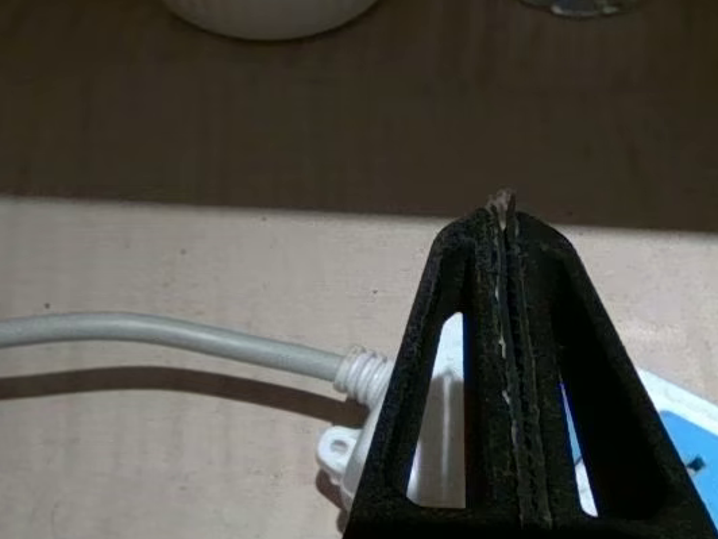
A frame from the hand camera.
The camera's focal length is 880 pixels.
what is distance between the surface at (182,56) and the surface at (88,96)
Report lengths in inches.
1.2
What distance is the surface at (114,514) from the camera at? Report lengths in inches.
8.2
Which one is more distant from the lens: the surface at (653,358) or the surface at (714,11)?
surface at (714,11)
